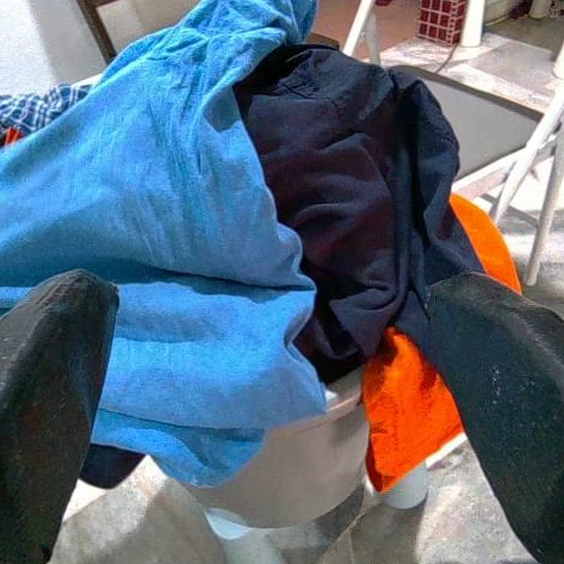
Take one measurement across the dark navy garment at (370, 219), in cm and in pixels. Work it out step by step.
Actual size ≈ 14.4 cm
Opposite edges: (329, 49), (396, 326)
Apparent size = √((396 − 329)² + (326 − 49)²) = 285 px
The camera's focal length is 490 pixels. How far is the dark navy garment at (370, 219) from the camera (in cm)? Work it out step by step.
Distance = focal length × actual size ÷ apparent size = 490 × 14.4 ÷ 285 = 24.8 cm
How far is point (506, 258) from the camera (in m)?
0.28
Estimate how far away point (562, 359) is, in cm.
6.5
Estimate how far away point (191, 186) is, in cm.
21.5
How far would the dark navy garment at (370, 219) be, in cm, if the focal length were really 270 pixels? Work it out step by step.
Distance = focal length × actual size ÷ apparent size = 270 × 14.4 ÷ 285 = 13.6 cm
